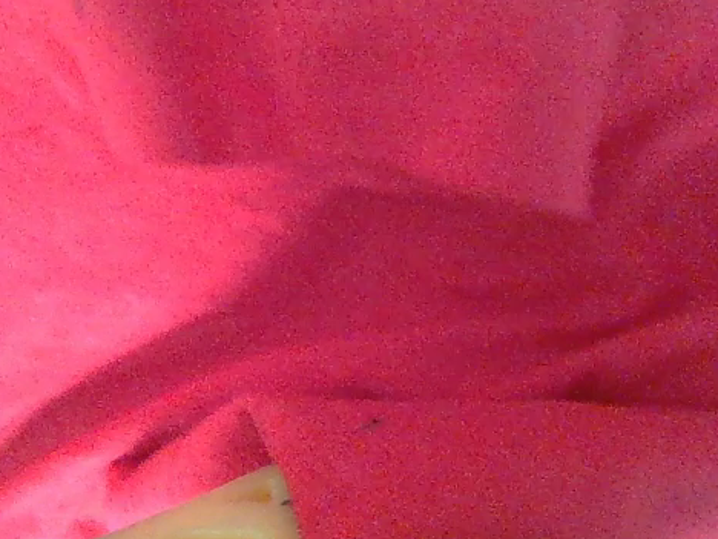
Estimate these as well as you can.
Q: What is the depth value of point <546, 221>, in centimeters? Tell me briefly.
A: Along the camera's viewing axis, point <546, 221> is 11 centimeters out.
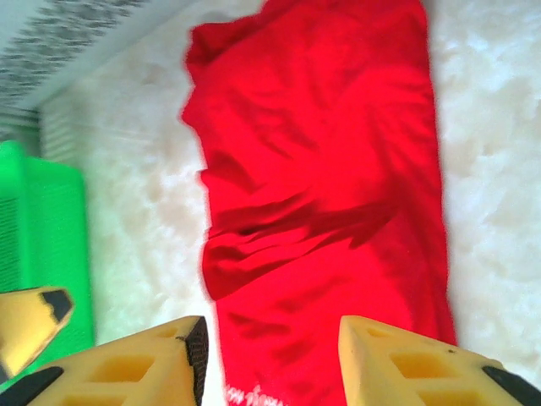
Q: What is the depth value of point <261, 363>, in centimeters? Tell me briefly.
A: Along the camera's viewing axis, point <261, 363> is 28 centimeters out.
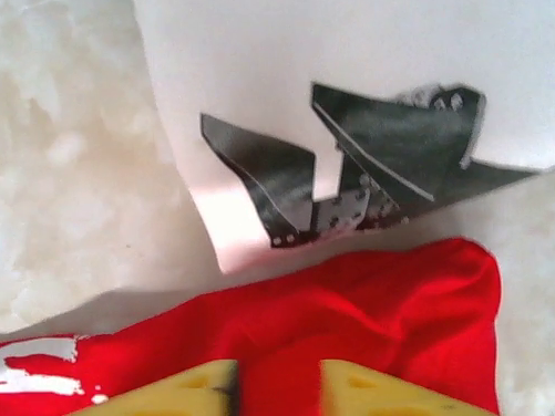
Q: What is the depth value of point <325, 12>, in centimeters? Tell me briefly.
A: Along the camera's viewing axis, point <325, 12> is 12 centimeters out.
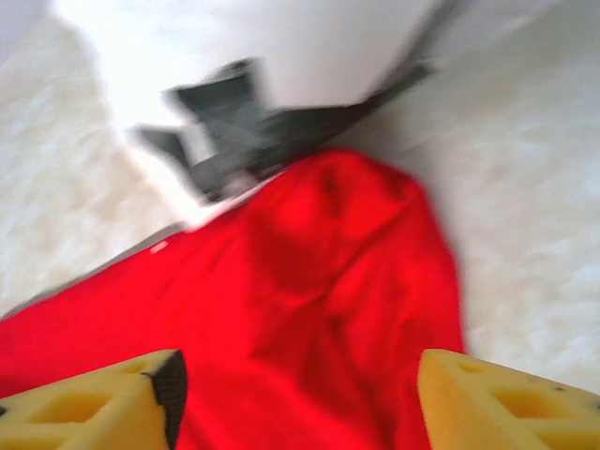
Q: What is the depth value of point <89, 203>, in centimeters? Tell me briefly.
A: Along the camera's viewing axis, point <89, 203> is 32 centimeters out.
